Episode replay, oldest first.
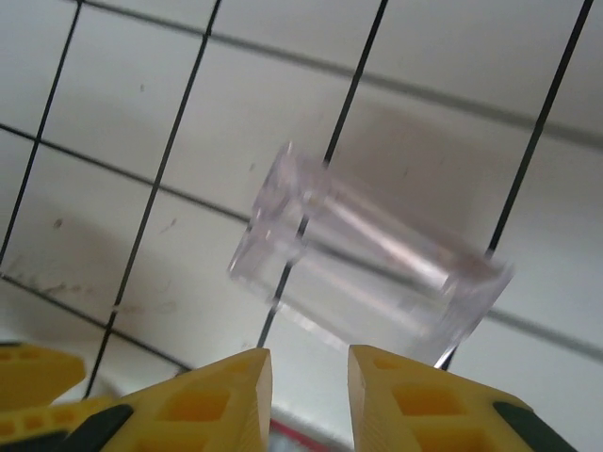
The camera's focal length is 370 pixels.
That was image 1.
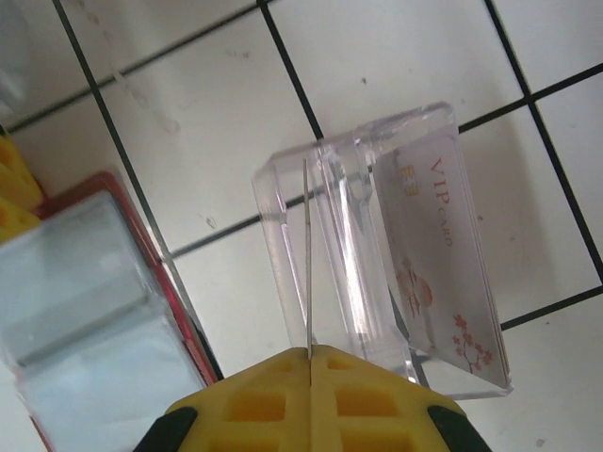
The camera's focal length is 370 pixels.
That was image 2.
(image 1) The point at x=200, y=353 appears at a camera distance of twenty-three centimetres.
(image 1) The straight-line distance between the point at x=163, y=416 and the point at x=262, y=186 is seventeen centimetres.
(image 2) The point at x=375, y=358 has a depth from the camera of nineteen centimetres.
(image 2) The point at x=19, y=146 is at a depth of twenty centimetres.
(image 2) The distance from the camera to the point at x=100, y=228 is twenty centimetres.
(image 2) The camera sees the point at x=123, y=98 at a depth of twenty centimetres.
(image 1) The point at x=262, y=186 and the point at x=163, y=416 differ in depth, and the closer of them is the point at x=163, y=416.
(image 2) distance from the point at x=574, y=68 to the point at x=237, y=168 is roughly seventeen centimetres
